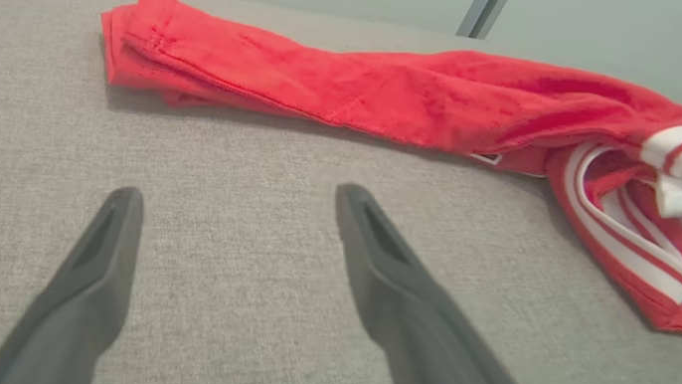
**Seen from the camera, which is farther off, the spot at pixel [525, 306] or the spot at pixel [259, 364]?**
spot at pixel [525, 306]

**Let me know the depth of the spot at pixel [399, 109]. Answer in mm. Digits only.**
270

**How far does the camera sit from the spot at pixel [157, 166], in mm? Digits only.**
205

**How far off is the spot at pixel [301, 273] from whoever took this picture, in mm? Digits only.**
196

